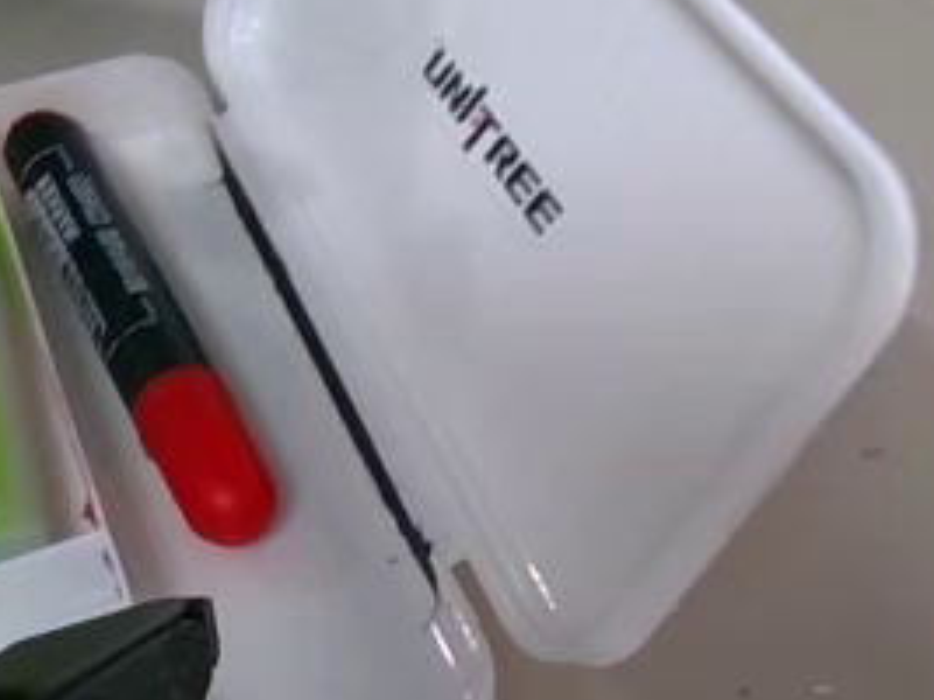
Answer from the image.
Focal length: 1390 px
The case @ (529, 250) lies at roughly 22.2 centimetres from the camera.
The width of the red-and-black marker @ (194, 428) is 1.6 centimetres.
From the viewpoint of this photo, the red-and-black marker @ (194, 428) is 24.0 centimetres away.
